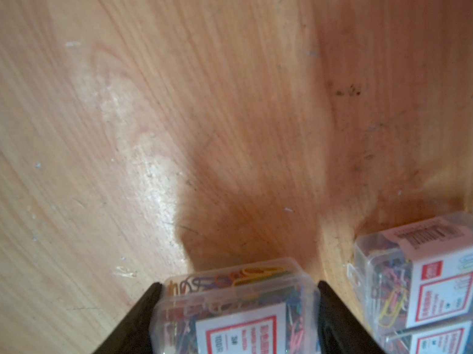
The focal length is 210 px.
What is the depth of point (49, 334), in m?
0.128
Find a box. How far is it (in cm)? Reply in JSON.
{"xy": [261, 331], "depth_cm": 7.1}
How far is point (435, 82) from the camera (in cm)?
9.1
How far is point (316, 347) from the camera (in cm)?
6.1
